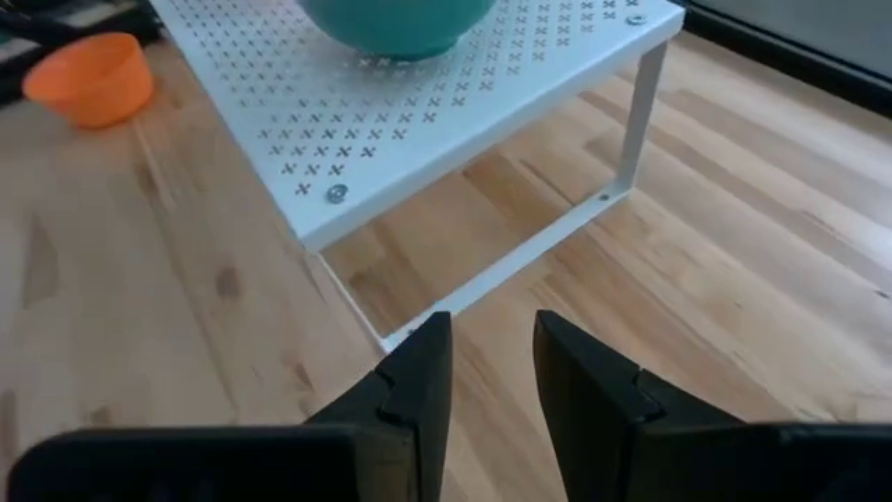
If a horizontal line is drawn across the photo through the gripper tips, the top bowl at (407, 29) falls above it.
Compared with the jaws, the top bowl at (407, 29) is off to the left.
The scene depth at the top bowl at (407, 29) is 0.19 m.
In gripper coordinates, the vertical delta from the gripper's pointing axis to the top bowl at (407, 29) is 0.08 m up.
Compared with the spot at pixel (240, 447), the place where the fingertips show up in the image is higher.
